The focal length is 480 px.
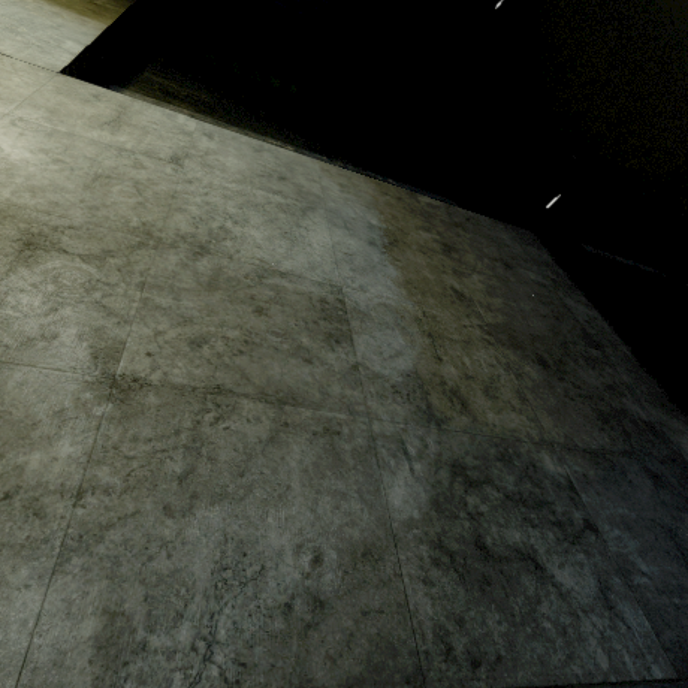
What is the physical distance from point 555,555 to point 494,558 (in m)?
0.38

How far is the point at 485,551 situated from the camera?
7.05 ft

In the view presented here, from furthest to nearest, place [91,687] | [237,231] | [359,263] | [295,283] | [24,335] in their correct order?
[359,263]
[237,231]
[295,283]
[24,335]
[91,687]

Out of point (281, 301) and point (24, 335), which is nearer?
point (24, 335)

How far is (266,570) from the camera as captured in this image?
1.74 m

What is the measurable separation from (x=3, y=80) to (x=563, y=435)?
5132 millimetres

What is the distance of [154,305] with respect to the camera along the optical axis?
103 inches

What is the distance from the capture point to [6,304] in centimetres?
226

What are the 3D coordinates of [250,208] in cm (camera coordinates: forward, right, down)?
(390, -75, -108)

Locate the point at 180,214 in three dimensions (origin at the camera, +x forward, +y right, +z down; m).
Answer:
(3.44, -1.16, -0.91)

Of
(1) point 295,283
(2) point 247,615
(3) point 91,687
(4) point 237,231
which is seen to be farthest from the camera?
(4) point 237,231

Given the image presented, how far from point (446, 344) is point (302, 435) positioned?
1.51 metres

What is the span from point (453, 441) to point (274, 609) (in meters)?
1.37

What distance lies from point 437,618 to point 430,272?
9.66 ft

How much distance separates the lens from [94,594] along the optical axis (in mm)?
1491

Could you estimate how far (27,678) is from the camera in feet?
4.22

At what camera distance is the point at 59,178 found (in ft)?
10.6

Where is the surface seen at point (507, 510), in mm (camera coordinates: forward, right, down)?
(2390, 834, 849)

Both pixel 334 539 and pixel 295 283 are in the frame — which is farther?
pixel 295 283

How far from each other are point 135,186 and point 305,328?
1733 mm

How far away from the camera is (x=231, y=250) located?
3.32 m

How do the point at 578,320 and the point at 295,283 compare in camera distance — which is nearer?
the point at 295,283

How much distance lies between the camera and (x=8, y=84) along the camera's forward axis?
13.2ft
